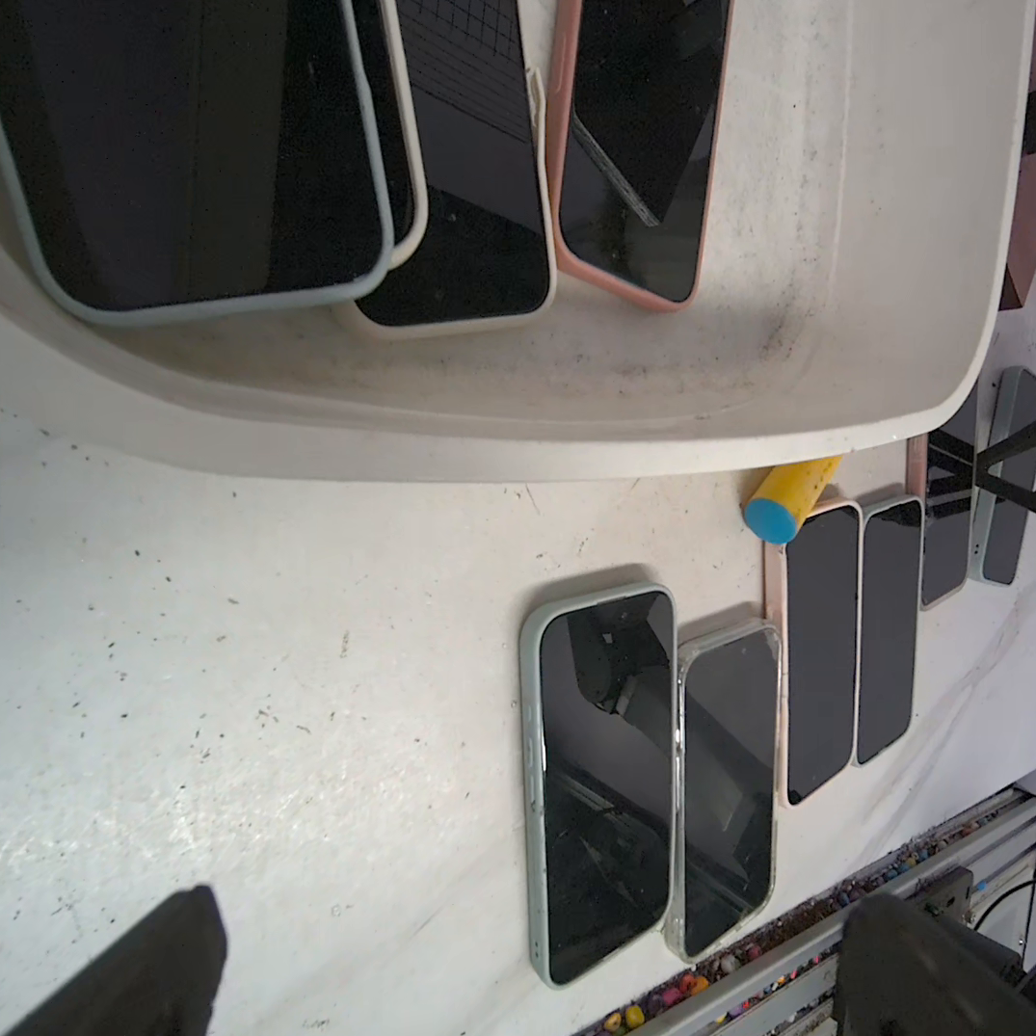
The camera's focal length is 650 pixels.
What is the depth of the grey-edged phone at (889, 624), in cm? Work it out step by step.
Physical size ≈ 14.9 cm
Edges: (885, 747), (895, 499)
Size in pixels = √((895 - 885)² + (747 - 499)²) = 248 px
Depth = focal length × physical size / size in pixels = 650 × 14.9 / 248 = 39.1 cm
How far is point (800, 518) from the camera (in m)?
0.300
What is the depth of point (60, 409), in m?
0.090
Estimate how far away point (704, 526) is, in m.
0.300
